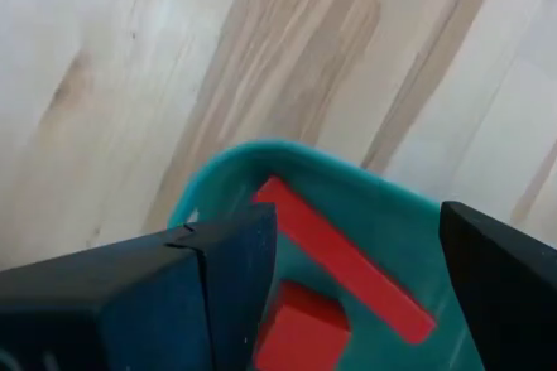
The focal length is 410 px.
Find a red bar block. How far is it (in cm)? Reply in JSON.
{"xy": [316, 236], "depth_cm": 17.7}
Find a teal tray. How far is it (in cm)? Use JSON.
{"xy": [384, 216], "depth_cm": 19.7}
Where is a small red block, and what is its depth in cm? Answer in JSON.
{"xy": [306, 328], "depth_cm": 16.6}
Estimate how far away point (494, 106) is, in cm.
20.4
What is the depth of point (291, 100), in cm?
19.1
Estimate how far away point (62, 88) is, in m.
0.177
